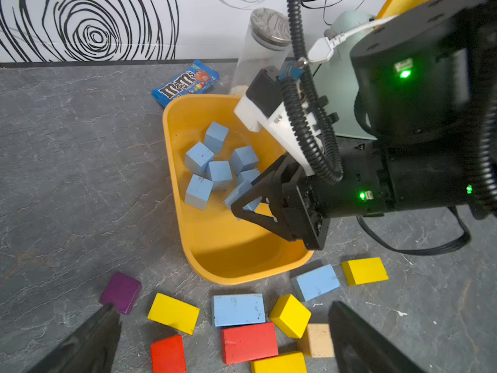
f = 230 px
(1) Would it be incorrect to say the light-blue block at pixel column 237, row 309 sits farther from the lens than the blue candy packet at pixel column 199, row 77?
Solution: yes
(2) Suppose a depth-based mist overlay is applied to the picture. Which of the light-blue block at pixel column 237, row 309 or the blue candy packet at pixel column 199, row 77 would be hidden more by the mist?
Solution: the blue candy packet
